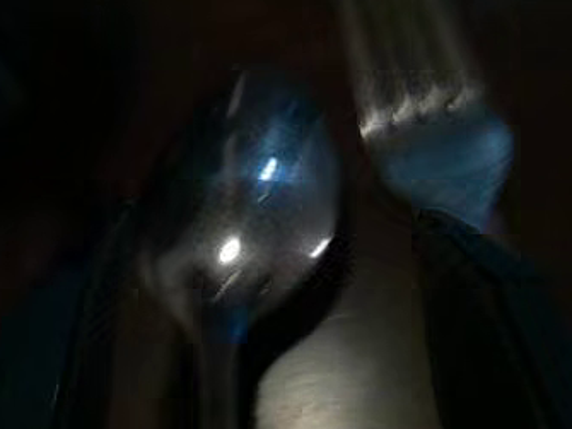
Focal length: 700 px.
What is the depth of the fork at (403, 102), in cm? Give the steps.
True size ≈ 2.8 cm
Endpoints: (358, 124), (478, 68)
Size in pixels = sqrt((478 - 358)^2 + (124 - 68)^2) = 132 px
Distance from the camera = focal length * true size / size in pixels = 700 * 2.8 / 132 = 14.8 cm
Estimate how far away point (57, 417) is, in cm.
6.9
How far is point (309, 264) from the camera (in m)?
0.117
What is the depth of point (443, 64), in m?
0.150
